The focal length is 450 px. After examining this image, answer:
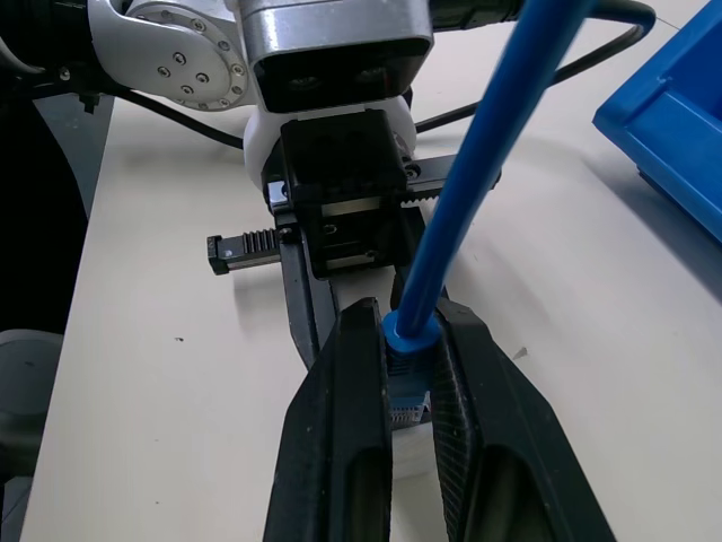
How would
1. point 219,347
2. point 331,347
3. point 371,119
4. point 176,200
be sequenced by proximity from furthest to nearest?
point 176,200 → point 219,347 → point 371,119 → point 331,347

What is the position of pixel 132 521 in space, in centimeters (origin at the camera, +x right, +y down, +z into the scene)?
(-6.9, 7.7, 13.6)

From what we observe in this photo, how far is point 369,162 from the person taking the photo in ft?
0.424

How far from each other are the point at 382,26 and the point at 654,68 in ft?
0.535

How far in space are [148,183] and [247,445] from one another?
0.155 metres

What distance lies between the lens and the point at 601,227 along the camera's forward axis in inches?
8.29

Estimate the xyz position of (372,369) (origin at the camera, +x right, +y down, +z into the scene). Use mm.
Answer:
(3, 16, 70)

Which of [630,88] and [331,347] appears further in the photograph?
[630,88]

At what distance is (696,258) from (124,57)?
0.904 ft

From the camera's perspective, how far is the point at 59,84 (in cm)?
21.4

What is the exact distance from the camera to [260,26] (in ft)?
0.286

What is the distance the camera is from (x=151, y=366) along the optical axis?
0.168m

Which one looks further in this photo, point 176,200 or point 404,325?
point 176,200

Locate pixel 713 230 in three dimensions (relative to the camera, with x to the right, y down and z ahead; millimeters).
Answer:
(140, -16, 172)

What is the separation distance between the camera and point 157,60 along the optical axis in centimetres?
20.2

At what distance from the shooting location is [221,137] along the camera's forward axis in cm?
23.6

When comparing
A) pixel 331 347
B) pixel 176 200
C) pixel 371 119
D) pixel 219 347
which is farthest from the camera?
pixel 176 200

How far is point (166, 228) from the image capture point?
0.700 feet

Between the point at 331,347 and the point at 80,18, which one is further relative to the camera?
the point at 80,18

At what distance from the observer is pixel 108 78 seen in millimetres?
215

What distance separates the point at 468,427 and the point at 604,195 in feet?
0.665

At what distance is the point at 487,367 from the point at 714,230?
0.522ft

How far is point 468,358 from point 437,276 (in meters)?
0.014
